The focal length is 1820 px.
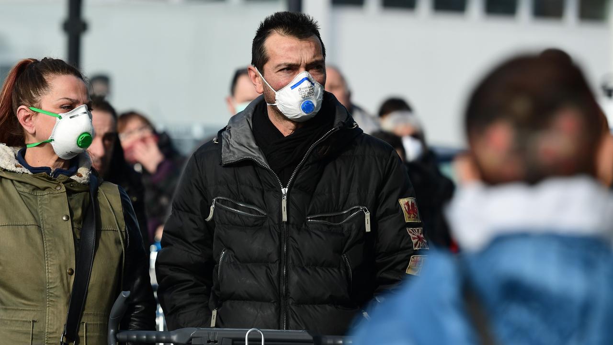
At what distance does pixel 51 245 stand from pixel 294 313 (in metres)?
0.99

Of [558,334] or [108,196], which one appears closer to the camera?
[558,334]

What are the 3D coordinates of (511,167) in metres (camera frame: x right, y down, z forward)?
(0.40, -0.01, 3.58)

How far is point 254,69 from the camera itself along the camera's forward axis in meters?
8.49

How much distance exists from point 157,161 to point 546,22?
27563 millimetres

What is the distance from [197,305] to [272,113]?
1036 millimetres

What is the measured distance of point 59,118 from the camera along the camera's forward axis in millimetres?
7660

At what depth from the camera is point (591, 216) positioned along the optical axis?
348cm

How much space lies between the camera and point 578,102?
11.8ft

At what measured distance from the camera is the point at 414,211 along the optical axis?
764cm

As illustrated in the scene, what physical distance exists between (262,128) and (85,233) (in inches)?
40.5

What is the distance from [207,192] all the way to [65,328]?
3.32ft

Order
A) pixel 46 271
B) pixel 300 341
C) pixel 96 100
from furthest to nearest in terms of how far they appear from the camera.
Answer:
pixel 96 100, pixel 46 271, pixel 300 341

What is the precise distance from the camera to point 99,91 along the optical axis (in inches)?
702

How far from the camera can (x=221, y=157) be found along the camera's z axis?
774cm

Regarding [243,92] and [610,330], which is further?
[243,92]

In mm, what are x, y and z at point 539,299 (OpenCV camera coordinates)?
(431, 235, 3379)

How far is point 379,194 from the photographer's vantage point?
759cm

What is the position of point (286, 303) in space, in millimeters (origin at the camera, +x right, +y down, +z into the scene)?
(-78, 513, 7152)

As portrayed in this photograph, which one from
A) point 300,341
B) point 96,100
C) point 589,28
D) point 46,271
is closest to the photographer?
point 300,341

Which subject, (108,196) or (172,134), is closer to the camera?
(108,196)

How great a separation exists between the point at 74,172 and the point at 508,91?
4.27 meters

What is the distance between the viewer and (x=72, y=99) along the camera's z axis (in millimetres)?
7785
